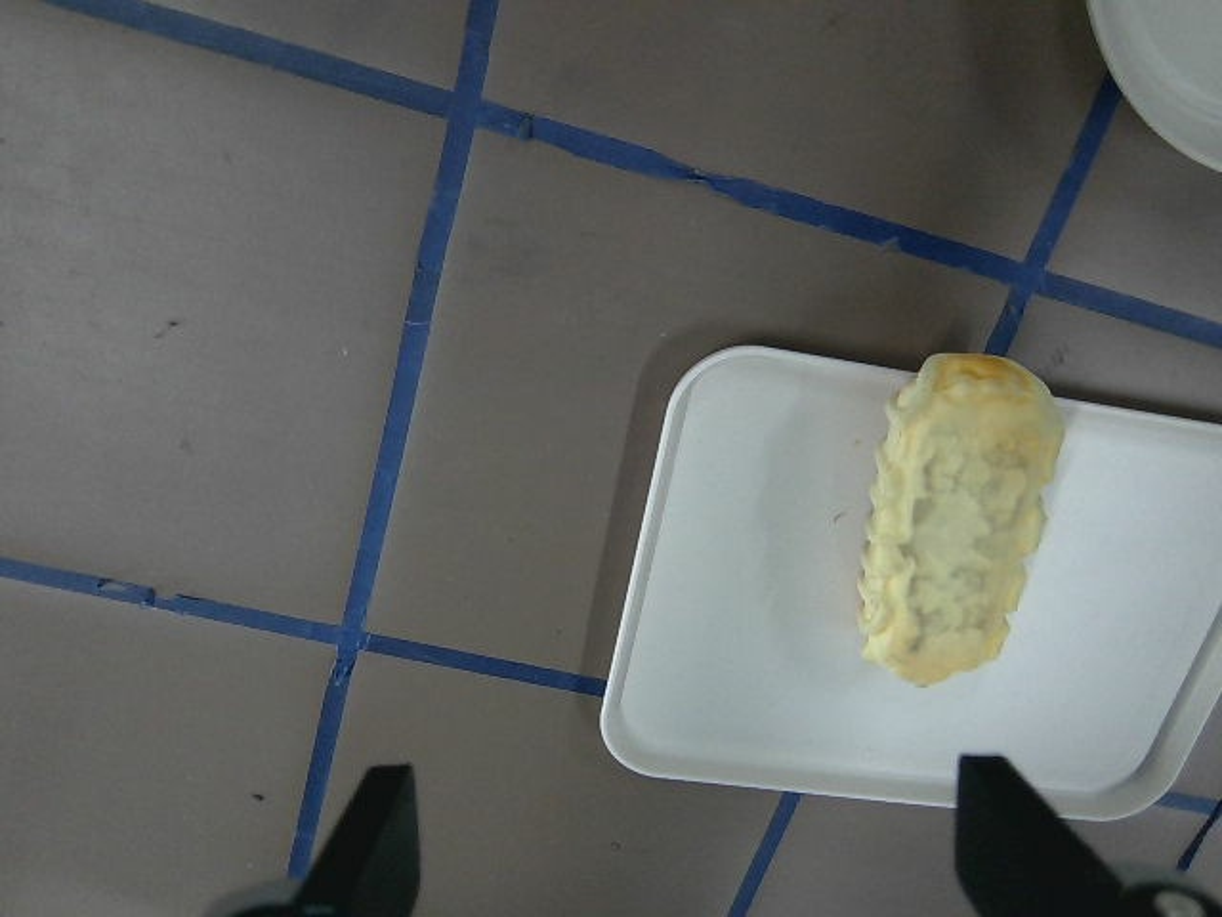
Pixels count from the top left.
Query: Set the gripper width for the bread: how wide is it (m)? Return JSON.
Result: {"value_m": 0.066}
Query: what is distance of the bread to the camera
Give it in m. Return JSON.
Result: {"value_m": 0.337}
